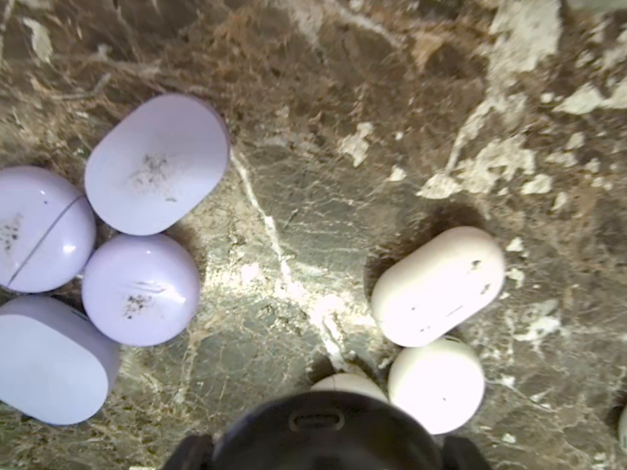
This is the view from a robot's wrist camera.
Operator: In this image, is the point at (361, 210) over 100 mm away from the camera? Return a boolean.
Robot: true
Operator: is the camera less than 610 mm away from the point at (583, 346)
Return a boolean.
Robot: true
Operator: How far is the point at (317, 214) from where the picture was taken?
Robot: about 207 mm
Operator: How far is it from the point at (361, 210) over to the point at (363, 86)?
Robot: about 53 mm
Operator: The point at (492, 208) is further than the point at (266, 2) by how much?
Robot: about 37 mm
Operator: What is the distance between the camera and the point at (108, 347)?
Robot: about 203 mm
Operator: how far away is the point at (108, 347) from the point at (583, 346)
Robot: about 246 mm
